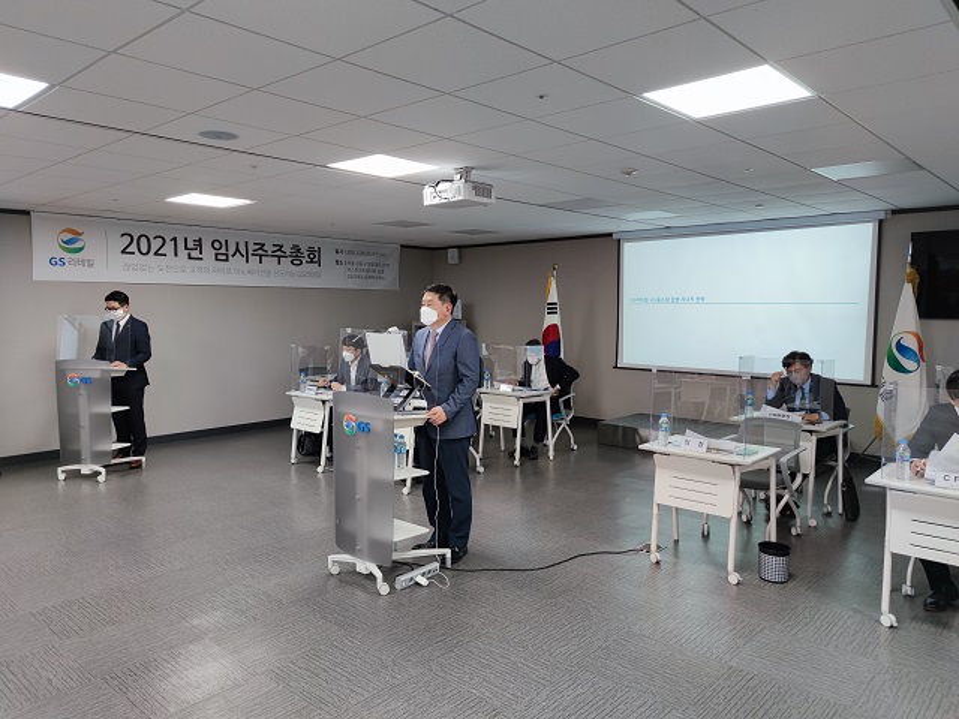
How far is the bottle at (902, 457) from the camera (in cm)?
351.5
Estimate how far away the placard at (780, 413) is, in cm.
536.9
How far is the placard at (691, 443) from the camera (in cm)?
413.7
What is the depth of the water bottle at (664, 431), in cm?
436.4
